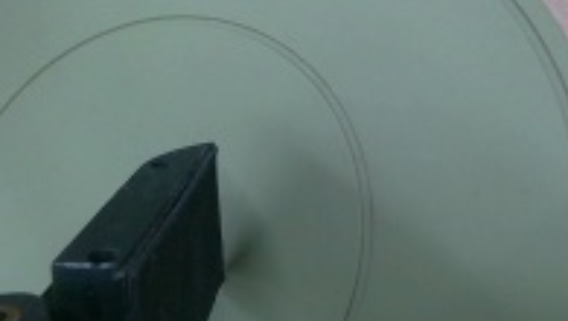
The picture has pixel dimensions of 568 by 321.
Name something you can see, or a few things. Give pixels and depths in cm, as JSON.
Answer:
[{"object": "top plate", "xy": [327, 16], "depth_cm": 10.2}]

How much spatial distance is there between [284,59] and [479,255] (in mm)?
43

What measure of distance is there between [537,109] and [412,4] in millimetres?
26

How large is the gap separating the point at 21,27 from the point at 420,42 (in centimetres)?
7.8

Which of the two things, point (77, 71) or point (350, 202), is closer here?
point (350, 202)

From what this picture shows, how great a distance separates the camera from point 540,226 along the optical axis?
8.4 centimetres

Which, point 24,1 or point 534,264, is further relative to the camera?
point 24,1

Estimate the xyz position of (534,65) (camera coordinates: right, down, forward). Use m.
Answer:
(0.037, -0.014, 0.090)

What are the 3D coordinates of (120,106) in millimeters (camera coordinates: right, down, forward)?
(-28, -9, 114)

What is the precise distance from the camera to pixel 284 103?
101mm

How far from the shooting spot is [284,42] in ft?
0.339

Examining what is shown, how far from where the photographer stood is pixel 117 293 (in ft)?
0.217

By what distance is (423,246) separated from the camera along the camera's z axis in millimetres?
89

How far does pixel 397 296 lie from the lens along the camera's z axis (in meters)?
0.088

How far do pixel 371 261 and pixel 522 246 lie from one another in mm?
21

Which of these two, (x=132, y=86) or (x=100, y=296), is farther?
(x=132, y=86)

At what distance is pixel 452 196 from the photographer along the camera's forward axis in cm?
8.9

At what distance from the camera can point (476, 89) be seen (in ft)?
0.299
